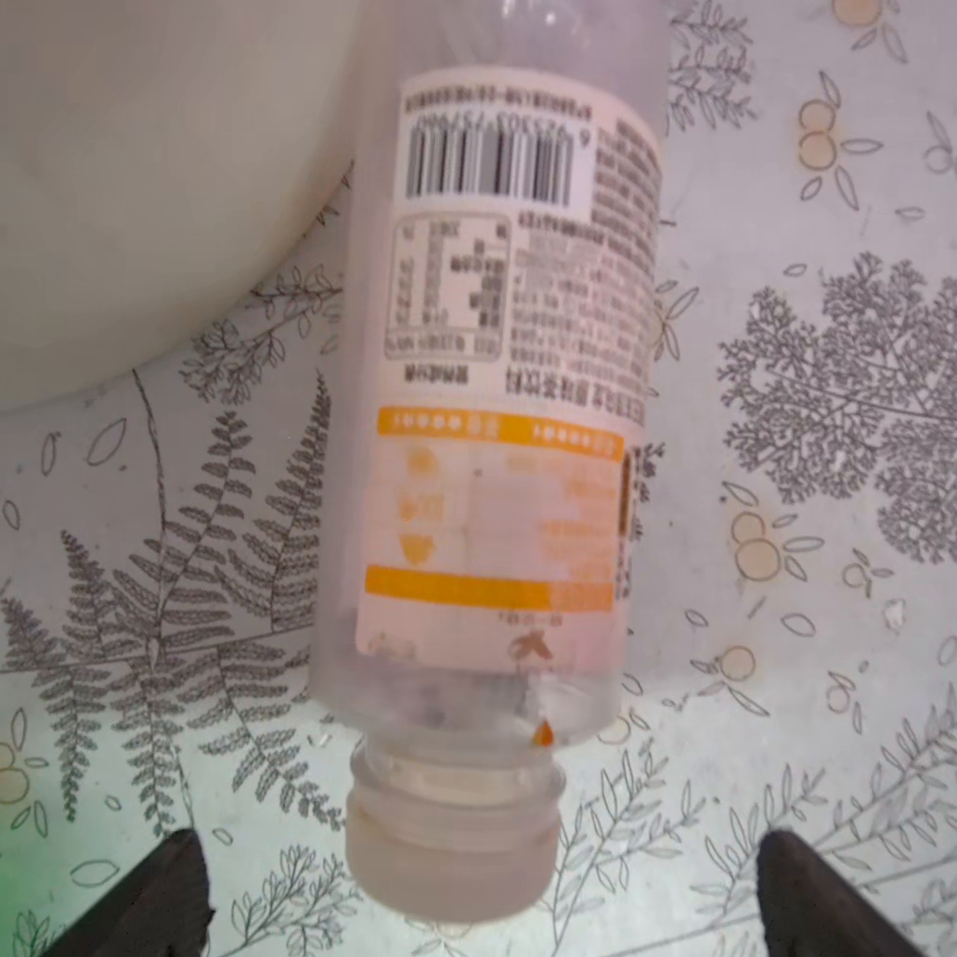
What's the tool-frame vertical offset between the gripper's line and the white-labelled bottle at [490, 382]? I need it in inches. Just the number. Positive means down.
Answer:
-2.4
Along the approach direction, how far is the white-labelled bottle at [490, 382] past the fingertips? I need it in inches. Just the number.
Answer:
1.1
